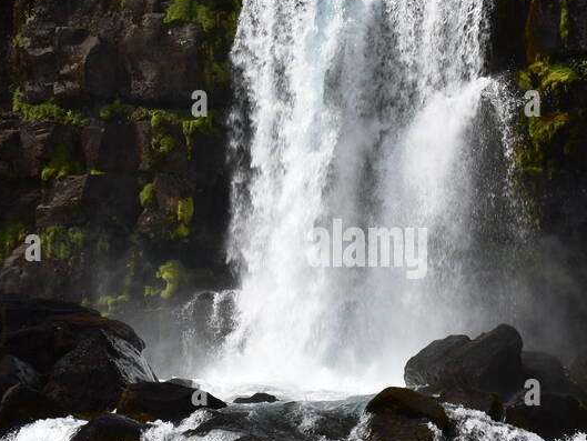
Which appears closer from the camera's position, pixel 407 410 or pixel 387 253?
pixel 407 410

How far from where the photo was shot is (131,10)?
41.7m

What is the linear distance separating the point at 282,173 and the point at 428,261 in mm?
6033

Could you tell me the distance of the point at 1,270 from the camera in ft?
133

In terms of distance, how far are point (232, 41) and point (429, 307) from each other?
1158 cm

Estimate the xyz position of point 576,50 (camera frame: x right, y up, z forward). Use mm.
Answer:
(7602, 4556, 33910)

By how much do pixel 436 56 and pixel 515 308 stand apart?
24.8 ft

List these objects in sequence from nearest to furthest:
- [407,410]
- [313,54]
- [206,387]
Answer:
[407,410], [206,387], [313,54]

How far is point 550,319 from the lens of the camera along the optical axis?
33.0m

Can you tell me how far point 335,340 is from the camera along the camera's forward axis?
34.9 meters

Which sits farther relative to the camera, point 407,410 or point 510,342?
point 510,342

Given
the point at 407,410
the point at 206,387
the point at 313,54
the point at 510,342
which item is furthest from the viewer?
the point at 313,54

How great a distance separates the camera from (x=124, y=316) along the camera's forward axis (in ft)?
128

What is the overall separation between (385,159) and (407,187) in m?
1.29

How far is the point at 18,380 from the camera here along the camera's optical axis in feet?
83.6

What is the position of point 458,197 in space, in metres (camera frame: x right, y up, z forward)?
(4.49, 0.63, 34.19)

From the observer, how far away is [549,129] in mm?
32665

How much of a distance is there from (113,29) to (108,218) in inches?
248

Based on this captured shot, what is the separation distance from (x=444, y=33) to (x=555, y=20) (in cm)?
316

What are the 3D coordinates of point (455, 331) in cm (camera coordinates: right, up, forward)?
(435, -298, 3368)

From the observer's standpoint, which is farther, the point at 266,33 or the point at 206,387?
the point at 266,33

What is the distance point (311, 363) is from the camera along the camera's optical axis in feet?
113

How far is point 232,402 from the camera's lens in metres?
27.0
